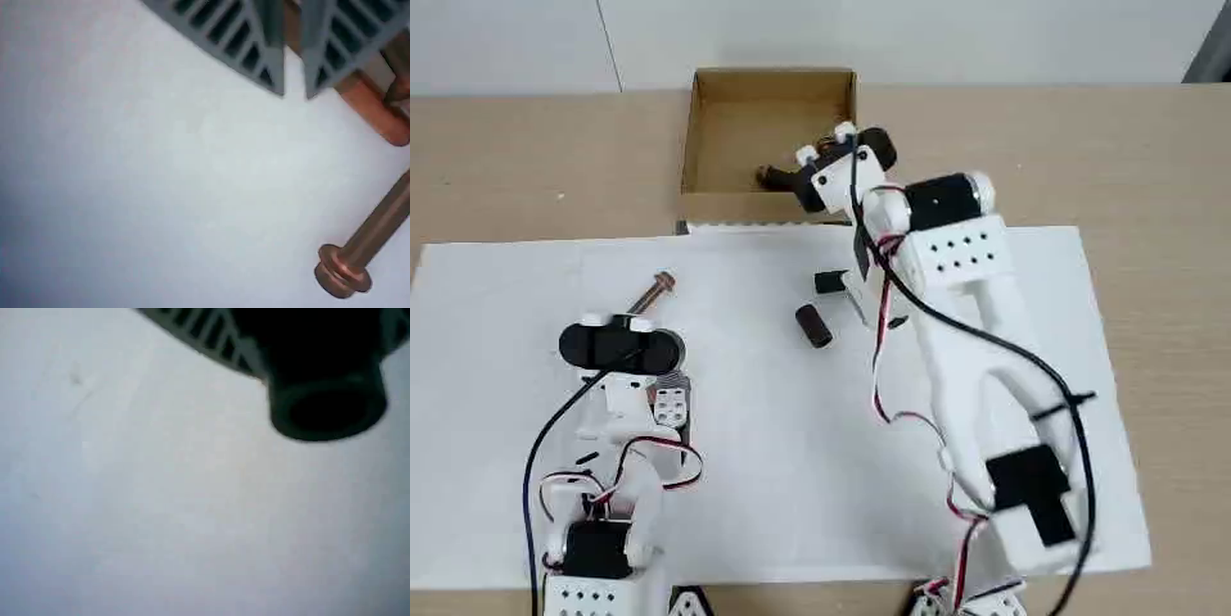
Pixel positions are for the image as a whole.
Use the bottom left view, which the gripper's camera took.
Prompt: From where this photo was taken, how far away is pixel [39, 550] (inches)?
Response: roughly 10.1 in

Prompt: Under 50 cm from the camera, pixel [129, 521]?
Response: yes

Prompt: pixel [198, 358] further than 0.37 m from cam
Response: no

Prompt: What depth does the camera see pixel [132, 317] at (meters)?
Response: roughly 0.186 m

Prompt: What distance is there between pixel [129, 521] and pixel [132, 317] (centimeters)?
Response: roughly 15.5 cm

